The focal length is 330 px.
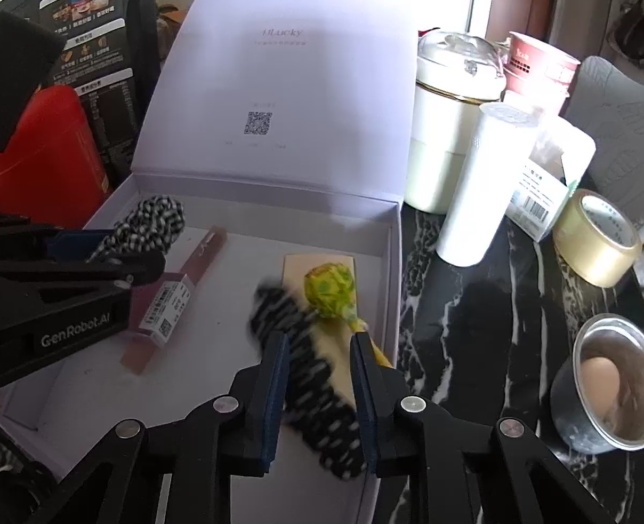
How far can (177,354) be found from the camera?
0.636ft

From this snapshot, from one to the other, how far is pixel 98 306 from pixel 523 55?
390 millimetres

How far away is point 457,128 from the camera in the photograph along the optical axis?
0.724ft

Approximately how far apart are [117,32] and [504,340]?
39.7cm

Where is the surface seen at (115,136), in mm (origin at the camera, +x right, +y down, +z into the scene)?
(-190, -115, 243)

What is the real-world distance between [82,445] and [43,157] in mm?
188

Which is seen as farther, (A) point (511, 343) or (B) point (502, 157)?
(A) point (511, 343)

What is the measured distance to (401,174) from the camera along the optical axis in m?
0.213

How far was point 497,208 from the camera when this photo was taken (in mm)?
214

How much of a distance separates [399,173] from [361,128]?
0.135 feet

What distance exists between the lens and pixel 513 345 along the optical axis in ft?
0.682

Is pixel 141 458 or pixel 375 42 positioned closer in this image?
pixel 141 458

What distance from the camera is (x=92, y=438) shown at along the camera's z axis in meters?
0.148

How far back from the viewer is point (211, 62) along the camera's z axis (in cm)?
23.0

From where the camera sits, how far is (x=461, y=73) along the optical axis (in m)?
0.193

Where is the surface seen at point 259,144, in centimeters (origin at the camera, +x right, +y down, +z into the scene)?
(-4.5, -8.5, 22.4)

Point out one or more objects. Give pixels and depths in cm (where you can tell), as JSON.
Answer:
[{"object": "tape roll", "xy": [598, 237], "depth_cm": 22.5}, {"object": "egg", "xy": [614, 387]}, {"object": "yellow-green lollipop", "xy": [329, 293], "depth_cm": 16.3}, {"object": "white open box", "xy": [393, 264], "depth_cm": 19.3}, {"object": "white tumbler", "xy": [486, 189], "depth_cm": 20.5}, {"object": "cream pot", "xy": [454, 125], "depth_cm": 22.0}]

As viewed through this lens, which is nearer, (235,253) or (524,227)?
(235,253)
